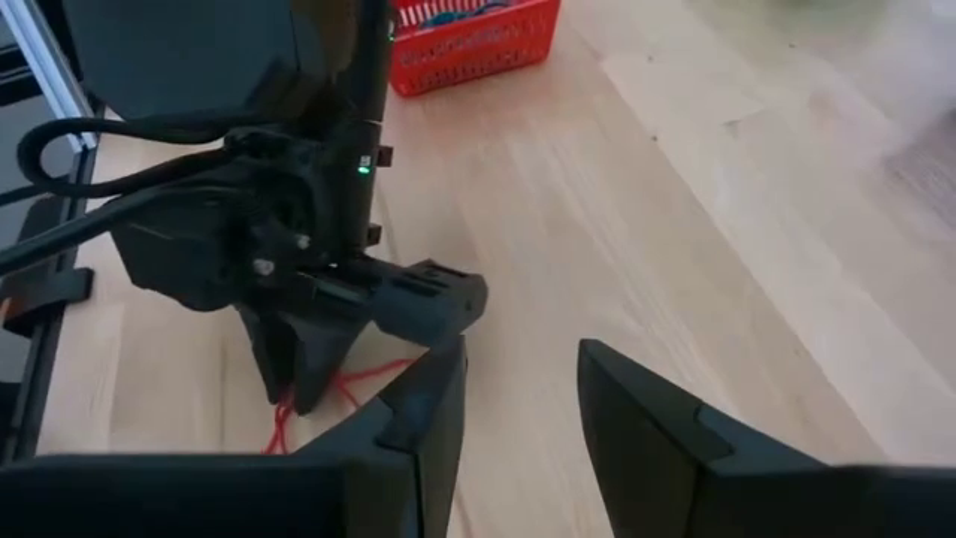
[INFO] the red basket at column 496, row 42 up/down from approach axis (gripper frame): up 8.9 centimeters
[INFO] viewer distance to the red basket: 35.8 centimeters
